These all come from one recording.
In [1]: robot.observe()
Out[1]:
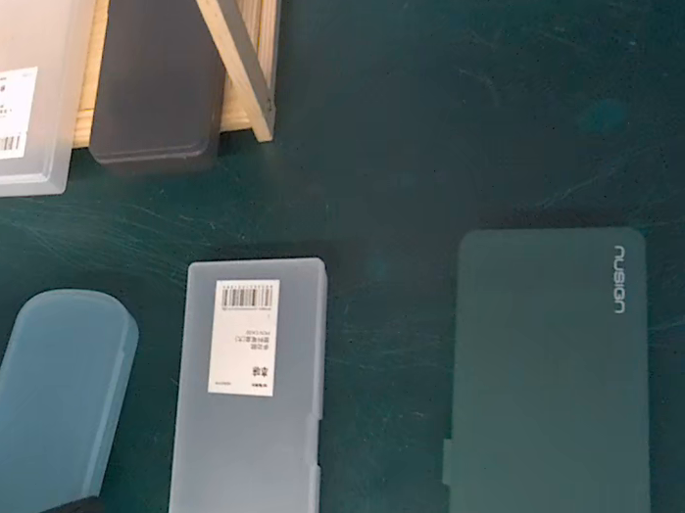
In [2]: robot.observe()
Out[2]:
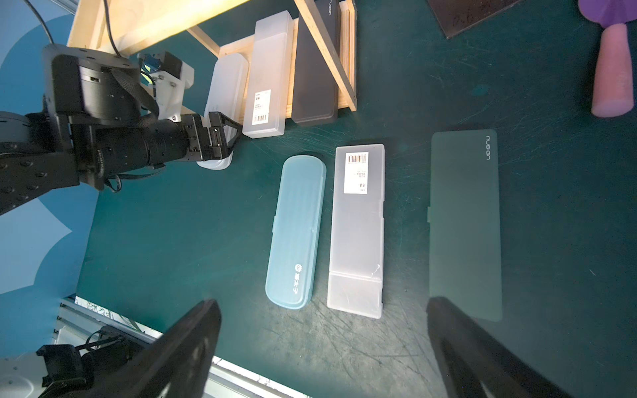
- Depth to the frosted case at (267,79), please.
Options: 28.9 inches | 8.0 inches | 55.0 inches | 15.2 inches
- 15.2 inches
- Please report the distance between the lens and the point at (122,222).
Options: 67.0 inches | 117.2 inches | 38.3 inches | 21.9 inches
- 21.9 inches
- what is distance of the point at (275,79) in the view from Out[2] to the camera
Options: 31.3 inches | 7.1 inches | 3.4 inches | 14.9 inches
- 14.9 inches
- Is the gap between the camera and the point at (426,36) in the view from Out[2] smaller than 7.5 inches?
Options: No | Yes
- No
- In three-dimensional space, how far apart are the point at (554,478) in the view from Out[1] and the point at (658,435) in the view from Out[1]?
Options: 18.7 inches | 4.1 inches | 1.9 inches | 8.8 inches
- 1.9 inches
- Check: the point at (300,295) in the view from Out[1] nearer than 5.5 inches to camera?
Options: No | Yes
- No
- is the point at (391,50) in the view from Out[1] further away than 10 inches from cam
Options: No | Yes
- Yes
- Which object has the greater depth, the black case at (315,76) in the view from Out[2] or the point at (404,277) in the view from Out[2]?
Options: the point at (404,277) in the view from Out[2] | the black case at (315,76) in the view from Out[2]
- the black case at (315,76) in the view from Out[2]
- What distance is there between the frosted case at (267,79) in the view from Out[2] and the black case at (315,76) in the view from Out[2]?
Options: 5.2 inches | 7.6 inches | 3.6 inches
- 3.6 inches
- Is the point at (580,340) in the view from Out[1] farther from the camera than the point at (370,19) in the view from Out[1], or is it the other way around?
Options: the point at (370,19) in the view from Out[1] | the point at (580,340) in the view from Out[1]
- the point at (370,19) in the view from Out[1]
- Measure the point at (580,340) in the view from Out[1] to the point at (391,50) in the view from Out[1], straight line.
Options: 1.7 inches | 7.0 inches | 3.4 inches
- 7.0 inches
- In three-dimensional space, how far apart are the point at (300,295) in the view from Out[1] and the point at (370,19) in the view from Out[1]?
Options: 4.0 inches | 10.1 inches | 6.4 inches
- 6.4 inches
